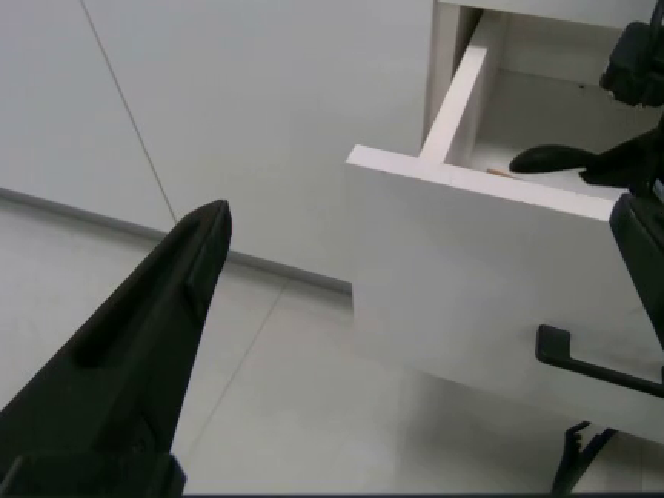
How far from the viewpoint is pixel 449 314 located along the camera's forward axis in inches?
13.23

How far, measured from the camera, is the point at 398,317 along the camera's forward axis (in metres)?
0.36

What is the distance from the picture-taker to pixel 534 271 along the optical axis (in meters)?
0.27

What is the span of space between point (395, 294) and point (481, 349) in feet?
0.26

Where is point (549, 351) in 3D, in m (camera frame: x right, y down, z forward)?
(0.136, 0.064, 0.300)

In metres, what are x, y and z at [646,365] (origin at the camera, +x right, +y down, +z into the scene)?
(0.201, 0.075, 0.300)

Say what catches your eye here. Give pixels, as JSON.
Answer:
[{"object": "spoon", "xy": [552, 159]}]

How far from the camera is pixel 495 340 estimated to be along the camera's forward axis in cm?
34.0

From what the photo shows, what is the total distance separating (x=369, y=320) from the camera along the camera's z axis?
0.38 metres

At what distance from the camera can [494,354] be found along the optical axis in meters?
0.35

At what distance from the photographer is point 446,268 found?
29.9 centimetres

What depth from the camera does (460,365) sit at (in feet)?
1.25
